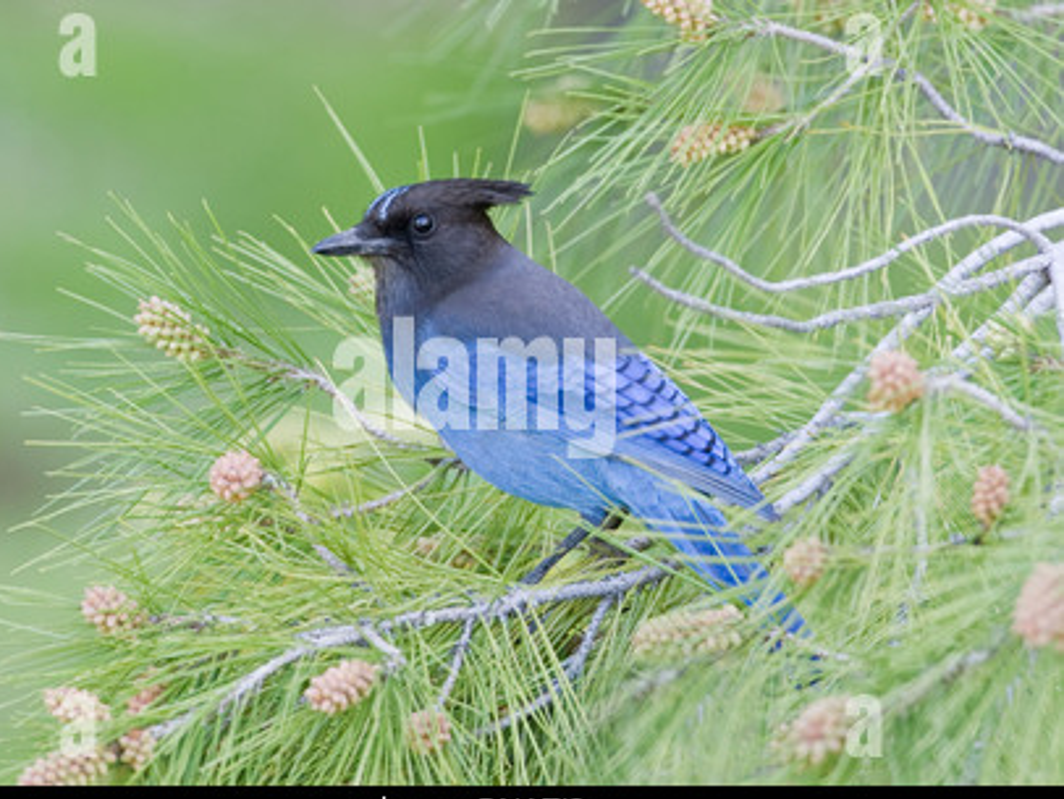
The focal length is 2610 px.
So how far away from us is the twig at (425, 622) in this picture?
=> About 102.6 cm.
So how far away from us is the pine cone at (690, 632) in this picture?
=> About 96.2 cm.
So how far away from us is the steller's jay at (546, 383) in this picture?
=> About 123.2 cm.
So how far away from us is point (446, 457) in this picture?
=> About 120.4 cm.
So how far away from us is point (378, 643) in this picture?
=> About 99.5 cm.
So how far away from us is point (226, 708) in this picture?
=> About 100.5 cm.
